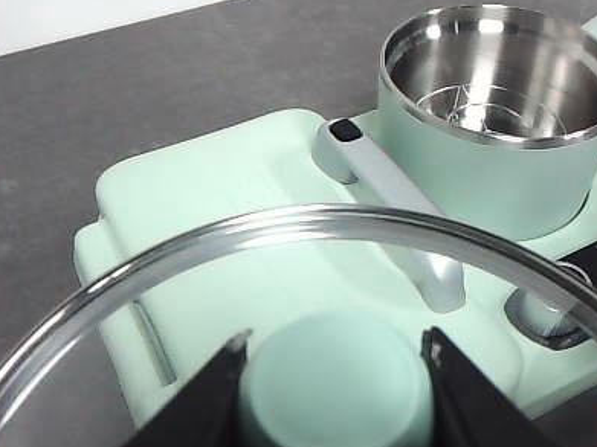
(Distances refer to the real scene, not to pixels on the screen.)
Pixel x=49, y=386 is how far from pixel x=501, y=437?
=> Approximately 40.9 centimetres
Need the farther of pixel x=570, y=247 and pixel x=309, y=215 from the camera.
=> Pixel x=570, y=247
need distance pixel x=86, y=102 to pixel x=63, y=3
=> Approximately 12.4 centimetres
